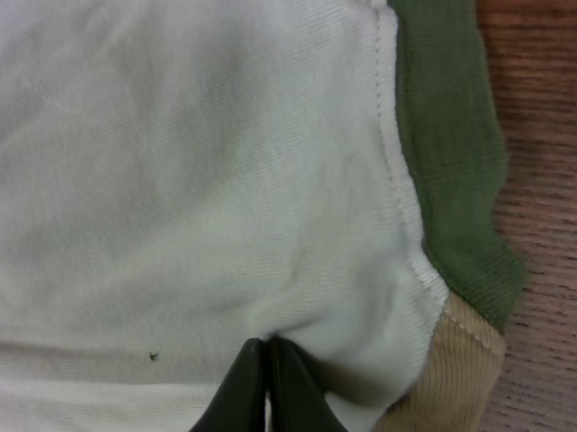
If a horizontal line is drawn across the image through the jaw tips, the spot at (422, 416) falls below it.
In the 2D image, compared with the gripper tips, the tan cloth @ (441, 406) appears lower.
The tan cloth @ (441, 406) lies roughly 0.039 meters from the fingertips.
